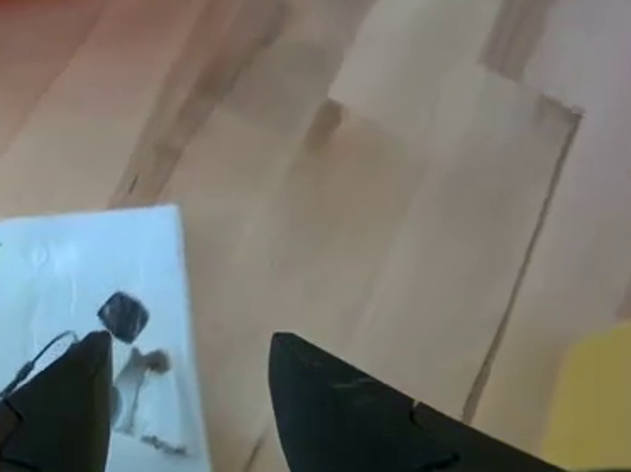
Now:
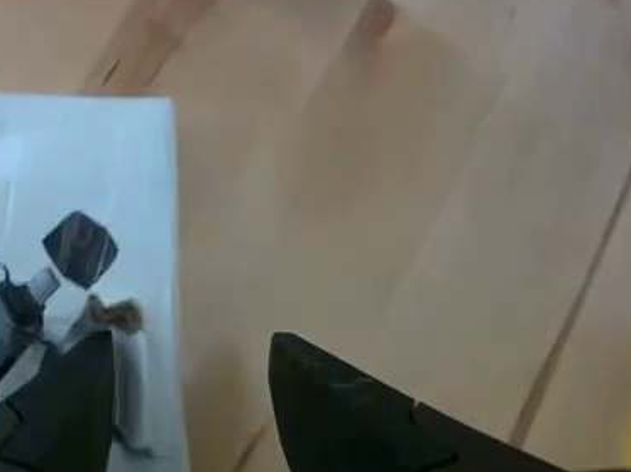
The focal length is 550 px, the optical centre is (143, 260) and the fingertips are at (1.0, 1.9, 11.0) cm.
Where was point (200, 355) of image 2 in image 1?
[215, 384]
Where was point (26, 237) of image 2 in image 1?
[85, 313]
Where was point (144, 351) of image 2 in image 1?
[173, 384]
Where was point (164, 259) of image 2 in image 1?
[181, 320]
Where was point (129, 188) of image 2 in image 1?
[152, 272]
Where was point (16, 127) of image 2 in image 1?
[71, 237]
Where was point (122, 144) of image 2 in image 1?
[144, 241]
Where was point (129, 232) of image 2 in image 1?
[155, 304]
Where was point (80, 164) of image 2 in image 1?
[117, 259]
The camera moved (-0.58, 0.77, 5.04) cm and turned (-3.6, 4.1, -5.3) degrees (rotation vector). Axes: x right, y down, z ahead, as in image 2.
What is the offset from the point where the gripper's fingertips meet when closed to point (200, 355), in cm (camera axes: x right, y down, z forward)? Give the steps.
In image 1: (215, 384)
Lens distortion: small
Without the rotation = (215, 384) rotated by (3.6, -4.1, 5.3) degrees = (165, 352)
Disparity in x = 165 - 200 = -35 px
Pixels from centre = 165 - 143 = 22 px
Depth = (focal length * move right - pixels from centre * move ahead) / disparity = (550 * (-0.58) - 22 * 5.04) / (-35) = (-319 - 110.88) / (-35) = -429.88 / (-35) = 12.3 cm
Right of the camera = (x - centre x) * depth / focal length = (200 - 143) * 12.3 / 550 = 1.3 cm
Down from the camera = (y - centre y) * depth / focal length = (355 - 260) * 12.3 / 550 = 2.1 cm
From the fingertips = (right, down, depth) - fingertips = (1.3, 2.1, 12.3) - (1.0, 1.9, 11.0) = (0.3, 0.2, 1.3) cm
Between the fingers? maybe
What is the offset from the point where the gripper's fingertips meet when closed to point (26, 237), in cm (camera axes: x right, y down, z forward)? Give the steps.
In image 1: (85, 313)
Lens distortion: small
Without the rotation = (85, 313) rotated by (3.6, -4.1, 5.3) degrees = (42, 271)
Disparity in y = 271 - 237 = 34 px
Pixels from centre = 271 - 260 = 11 px
Depth = (focal length * move down - pixels from centre * move ahead) / disparity = (550 * 0.77 - 11 * 5.04) / 34 = (423.5 - 55.44) / 34 = 368.06 / 34 = 10.8 cm
Right of the camera = (x - centre x) * depth / focal length = (26 - 143) * 10.8 / 550 = -2.3 cm
Down from the camera = (y - centre y) * depth / focal length = (237 - 260) * 10.8 / 550 = -0.5 cm
From the fingertips = (right, down, depth) - fingertips = (-2.3, -0.5, 10.8) - (1.0, 1.9, 11.0) = (-3.3, -2.4, -0.2) cm
Between the fingers? no
